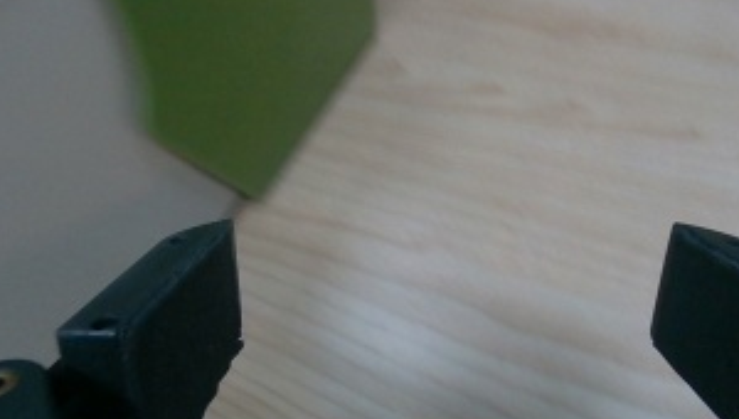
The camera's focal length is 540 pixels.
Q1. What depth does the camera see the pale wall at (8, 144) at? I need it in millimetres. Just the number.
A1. 119

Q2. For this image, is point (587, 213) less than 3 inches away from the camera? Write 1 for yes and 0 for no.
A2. 0

